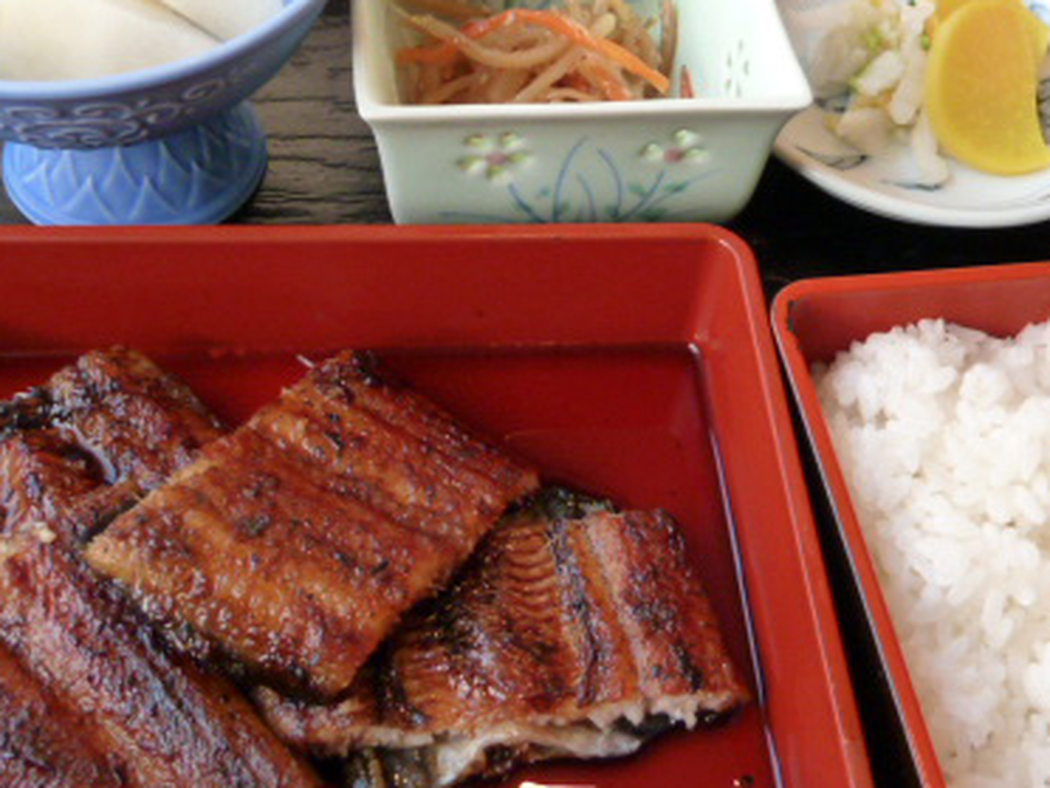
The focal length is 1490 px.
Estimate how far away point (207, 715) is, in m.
0.255
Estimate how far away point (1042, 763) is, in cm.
27.3
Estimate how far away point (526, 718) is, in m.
0.261
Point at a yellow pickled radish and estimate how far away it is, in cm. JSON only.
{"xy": [986, 91], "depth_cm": 35.0}
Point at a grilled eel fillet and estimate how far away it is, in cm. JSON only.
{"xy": [66, 732], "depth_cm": 25.3}
